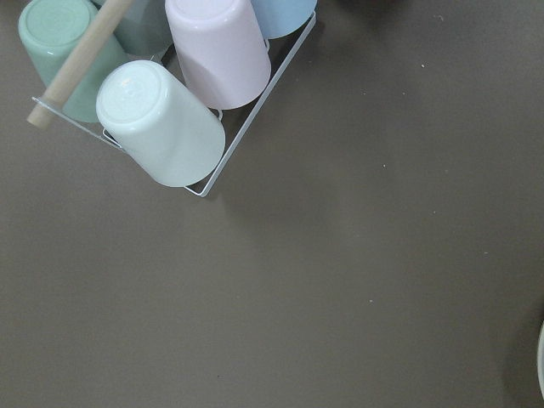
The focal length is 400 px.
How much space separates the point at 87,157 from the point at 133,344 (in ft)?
0.69

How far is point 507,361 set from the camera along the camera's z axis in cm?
36.1

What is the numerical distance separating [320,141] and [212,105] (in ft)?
0.42

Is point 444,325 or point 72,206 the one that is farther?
point 72,206

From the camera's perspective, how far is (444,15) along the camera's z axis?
1.345 ft

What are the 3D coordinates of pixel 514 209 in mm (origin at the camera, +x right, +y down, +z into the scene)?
(232, 3, 377)

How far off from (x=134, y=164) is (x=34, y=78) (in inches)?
6.59

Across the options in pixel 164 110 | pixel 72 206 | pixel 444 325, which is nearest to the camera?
pixel 164 110

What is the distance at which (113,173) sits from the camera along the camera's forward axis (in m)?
0.43

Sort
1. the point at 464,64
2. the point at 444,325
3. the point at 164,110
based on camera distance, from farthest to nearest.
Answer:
1. the point at 464,64
2. the point at 444,325
3. the point at 164,110

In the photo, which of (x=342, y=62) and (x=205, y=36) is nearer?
(x=205, y=36)

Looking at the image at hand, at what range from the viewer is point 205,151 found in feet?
1.02

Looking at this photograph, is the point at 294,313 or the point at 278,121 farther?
the point at 278,121

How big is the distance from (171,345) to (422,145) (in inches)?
12.76

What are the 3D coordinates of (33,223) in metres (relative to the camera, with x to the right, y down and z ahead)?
(-0.265, 0.020, 0.438)

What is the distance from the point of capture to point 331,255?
0.39 meters

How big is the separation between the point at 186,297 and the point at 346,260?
16.7 cm

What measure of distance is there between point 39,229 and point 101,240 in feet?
0.25

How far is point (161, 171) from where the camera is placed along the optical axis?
0.31 m

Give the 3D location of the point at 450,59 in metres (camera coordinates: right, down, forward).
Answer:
(0.182, -0.151, 0.403)

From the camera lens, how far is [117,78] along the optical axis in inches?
10.60

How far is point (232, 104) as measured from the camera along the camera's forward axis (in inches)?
12.96

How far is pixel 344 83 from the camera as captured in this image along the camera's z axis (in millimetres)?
414
